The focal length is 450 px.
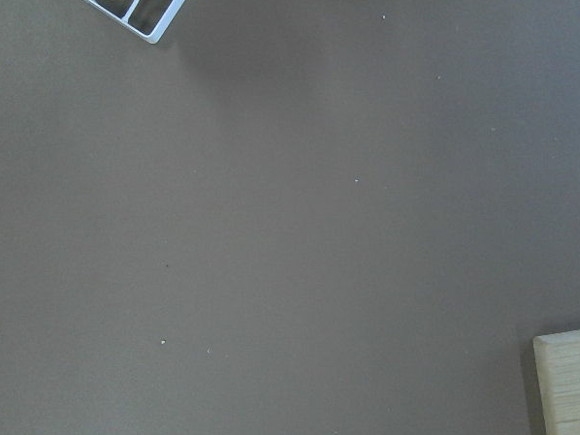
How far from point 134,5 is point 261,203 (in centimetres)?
19.1

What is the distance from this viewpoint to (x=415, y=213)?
1.201ft

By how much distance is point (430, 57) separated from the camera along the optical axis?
0.365 meters

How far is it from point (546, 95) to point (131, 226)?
354 mm

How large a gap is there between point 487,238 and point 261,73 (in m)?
0.228

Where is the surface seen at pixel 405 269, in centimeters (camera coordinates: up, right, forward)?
(-4.3, 9.4, 36.6)

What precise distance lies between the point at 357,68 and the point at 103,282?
0.272m

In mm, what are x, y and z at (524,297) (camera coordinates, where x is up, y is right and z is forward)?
(-65, 190, 364)

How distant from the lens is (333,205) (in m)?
0.367

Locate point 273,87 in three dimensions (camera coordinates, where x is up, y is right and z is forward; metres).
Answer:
(0.106, -0.013, 0.368)

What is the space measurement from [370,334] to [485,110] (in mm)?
205

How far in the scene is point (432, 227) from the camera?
1.200 ft

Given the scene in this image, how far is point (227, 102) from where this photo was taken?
14.53 inches

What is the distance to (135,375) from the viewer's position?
1.219ft

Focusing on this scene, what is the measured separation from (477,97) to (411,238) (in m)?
0.127

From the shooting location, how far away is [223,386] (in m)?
0.370

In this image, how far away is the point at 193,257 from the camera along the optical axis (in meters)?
0.370

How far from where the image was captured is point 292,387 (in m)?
0.369
